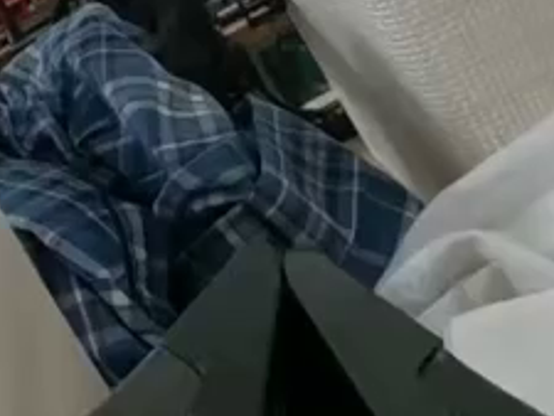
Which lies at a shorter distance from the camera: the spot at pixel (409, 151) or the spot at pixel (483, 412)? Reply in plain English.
Of the spot at pixel (483, 412) and the spot at pixel (409, 151), the one nearer the lens is the spot at pixel (483, 412).
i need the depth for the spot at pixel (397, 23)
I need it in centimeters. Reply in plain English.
The z-distance from the camera to the spot at pixel (397, 23) is 34.4 cm.
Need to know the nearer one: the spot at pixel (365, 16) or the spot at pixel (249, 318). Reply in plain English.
In this photo, of the spot at pixel (365, 16) and the spot at pixel (249, 318), the one closer to the camera is the spot at pixel (249, 318).
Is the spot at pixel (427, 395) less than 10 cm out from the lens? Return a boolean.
true
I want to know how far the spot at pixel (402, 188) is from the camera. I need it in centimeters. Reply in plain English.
The spot at pixel (402, 188) lies at roughly 48.8 cm from the camera.
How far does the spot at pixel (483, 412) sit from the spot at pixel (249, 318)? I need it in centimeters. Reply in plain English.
From the spot at pixel (249, 318) to the spot at pixel (483, 412) it is 2.5 cm.
